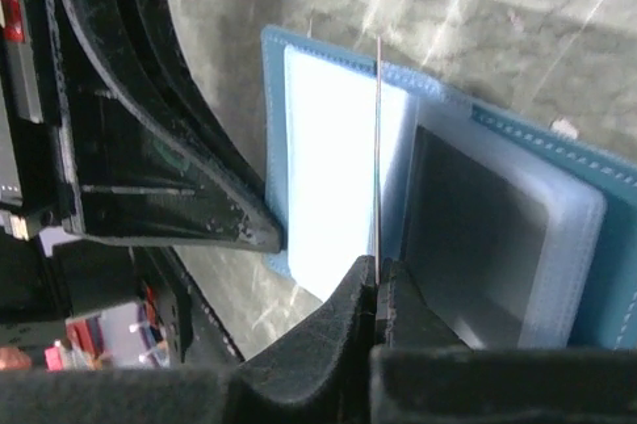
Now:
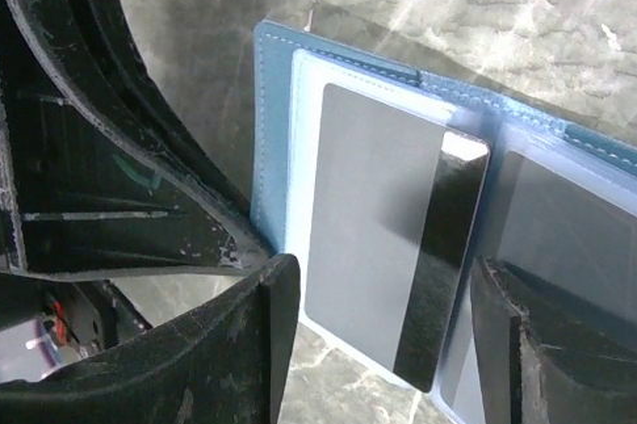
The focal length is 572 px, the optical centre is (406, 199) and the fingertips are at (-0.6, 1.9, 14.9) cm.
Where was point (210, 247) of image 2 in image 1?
[230, 224]
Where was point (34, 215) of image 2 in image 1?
[90, 187]
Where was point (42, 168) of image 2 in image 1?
[99, 149]
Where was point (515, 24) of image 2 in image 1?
[447, 15]
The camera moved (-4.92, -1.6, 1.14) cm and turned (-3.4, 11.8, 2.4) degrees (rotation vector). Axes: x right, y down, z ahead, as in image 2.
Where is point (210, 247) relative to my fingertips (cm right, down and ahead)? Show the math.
In image 1: (230, 224)
Lens distortion: small
Corrected for the turn = (230, 224) rotated by (3.4, -11.8, -2.4) degrees = (91, 201)
Disparity in x = 91 − 210 = -119 px
Pixels from centre = 91 − 406 = -315 px
Depth = (focal length × move right − pixels from centre × move ahead) ÷ disparity = (572 × (-4.92) − (-315) × 1.14) ÷ (-119) = (-2814.24 − (-359.1)) ÷ (-119) = -2455.14 ÷ (-119) = 20.6 cm
Right of the camera = (x − centre x) × depth ÷ focal length = (210 − 406) × 20.6 ÷ 572 = -7.1 cm
Down from the camera = (y − centre y) × depth ÷ focal length = (247 − 199) × 20.6 ÷ 572 = 1.7 cm
From the fingertips = (right, down, depth) − fingertips = (-7.1, 1.7, 20.6) − (-0.6, 1.9, 14.9) = (-6.5, -0.2, 5.7) cm
Between the fingers? no
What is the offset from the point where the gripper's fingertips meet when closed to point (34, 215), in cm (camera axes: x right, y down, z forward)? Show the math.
In image 1: (90, 187)
Lens distortion: small
Corrected for the turn = (90, 187) rotated by (3.4, -11.8, -2.4) degrees = (-88, 166)
Disparity in x = -88 − 34 = -122 px
Pixels from centre = -88 − 406 = -494 px
Depth = (focal length × move right − pixels from centre × move ahead) ÷ disparity = (572 × (-4.92) − (-494) × 1.14) ÷ (-122) = (-2814.24 − (-563.16)) ÷ (-122) = -2251.08 ÷ (-122) = 18.5 cm
Right of the camera = (x − centre x) × depth ÷ focal length = (34 − 406) × 18.5 ÷ 572 = -12.0 cm
Down from the camera = (y − centre y) × depth ÷ focal length = (215 − 199) × 18.5 ÷ 572 = 0.5 cm
From the fingertips = (right, down, depth) − fingertips = (-12.0, 0.5, 18.5) − (-0.6, 1.9, 14.9) = (-11.4, -1.4, 3.6) cm
Between the fingers? no
